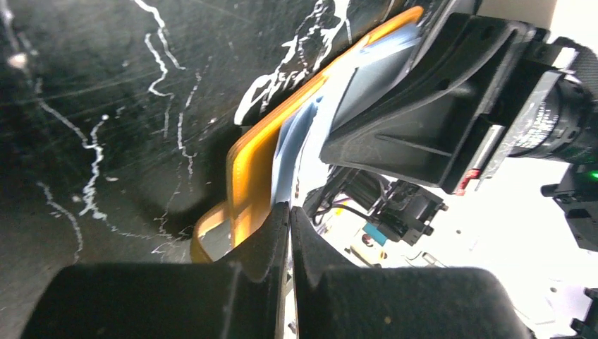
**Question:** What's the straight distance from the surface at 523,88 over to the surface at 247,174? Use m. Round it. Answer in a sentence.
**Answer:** The direct distance between the surface at 523,88 and the surface at 247,174 works out to 0.16 meters.

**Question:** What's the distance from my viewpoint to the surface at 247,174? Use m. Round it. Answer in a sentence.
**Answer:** From where the picture was taken, the surface at 247,174 is about 0.12 meters away.

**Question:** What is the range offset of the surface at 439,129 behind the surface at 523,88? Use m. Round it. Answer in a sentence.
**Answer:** The front-to-back separation from the surface at 523,88 back to the surface at 439,129 is 0.03 meters.

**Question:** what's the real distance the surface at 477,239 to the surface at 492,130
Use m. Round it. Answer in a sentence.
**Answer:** The surface at 492,130 lies at a distance from the surface at 477,239 of about 0.31 meters.

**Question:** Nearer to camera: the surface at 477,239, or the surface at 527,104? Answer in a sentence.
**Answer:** The nearer to the camera, of the surface at 477,239 and the surface at 527,104, is the surface at 527,104.

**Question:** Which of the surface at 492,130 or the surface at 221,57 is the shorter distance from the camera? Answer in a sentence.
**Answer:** Between the surface at 492,130 and the surface at 221,57, the one more in the foreground is the surface at 221,57.

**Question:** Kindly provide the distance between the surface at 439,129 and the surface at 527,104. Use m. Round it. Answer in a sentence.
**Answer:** The 3D distance between the surface at 439,129 and the surface at 527,104 comes to 0.05 meters.

